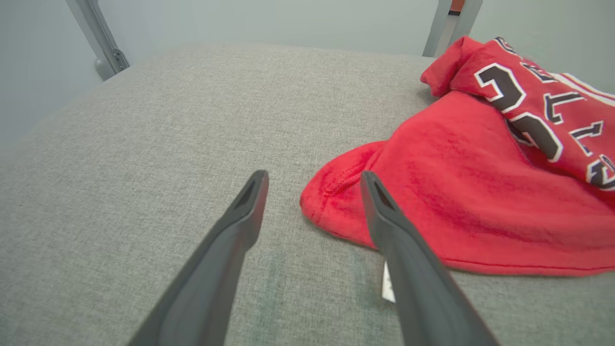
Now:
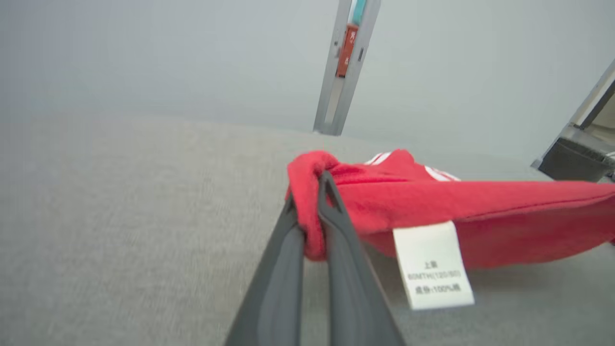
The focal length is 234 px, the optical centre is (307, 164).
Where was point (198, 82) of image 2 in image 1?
[301, 20]
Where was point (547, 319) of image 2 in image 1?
out of view
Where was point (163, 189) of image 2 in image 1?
[298, 97]
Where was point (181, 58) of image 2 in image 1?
out of view
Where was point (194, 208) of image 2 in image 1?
[330, 113]
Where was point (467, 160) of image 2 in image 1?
out of view
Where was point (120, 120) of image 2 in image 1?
[248, 49]
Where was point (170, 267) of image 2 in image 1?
[319, 155]
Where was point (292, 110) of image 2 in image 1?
[398, 44]
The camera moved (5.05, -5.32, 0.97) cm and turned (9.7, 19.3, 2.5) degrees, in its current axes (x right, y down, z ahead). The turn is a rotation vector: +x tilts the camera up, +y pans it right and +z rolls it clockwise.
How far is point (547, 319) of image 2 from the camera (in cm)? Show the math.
Match in image 1: out of view, so can't triangulate
Estimated depth ≈ 19.9 cm
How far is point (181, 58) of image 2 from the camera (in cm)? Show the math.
Match in image 1: out of view, so can't triangulate
Estimated depth ≈ 58.8 cm
